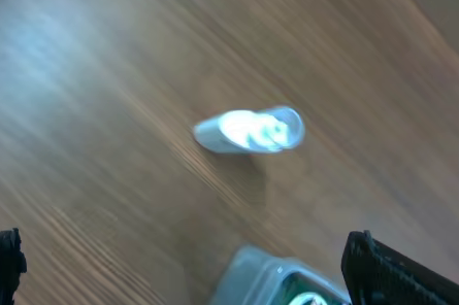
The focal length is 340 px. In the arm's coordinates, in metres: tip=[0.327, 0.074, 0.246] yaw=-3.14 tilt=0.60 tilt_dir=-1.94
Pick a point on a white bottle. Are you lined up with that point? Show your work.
White bottle: at (241, 132)
Going straight down, the gripper lands at: (123, 185)
Error right in the image ≈ 0.089 m
Error up in the image ≈ 0.049 m
Image right, in the arm's axes = (cos(yaw), sin(yaw)) = (cos(-3.14), sin(-3.14)) = (-1.000, -0.002)
Image up, in the arm's axes = (-sin(yaw), cos(yaw)) = (0.002, -1.000)
Move = error right × image right + error up × image up = 0.089 × (-1.000, -0.002) + 0.049 × (0.002, -1.000) = (-0.089, -0.049) m
Goal = tip + move = (0.327, 0.074) + (-0.089, -0.049) = (0.238, 0.025) m
Distance to move = √((-0.089)² + (-0.049)²) = 0.102 m
Lined up (within 0.02 m)? 0.102 ≥ 0.02, so no
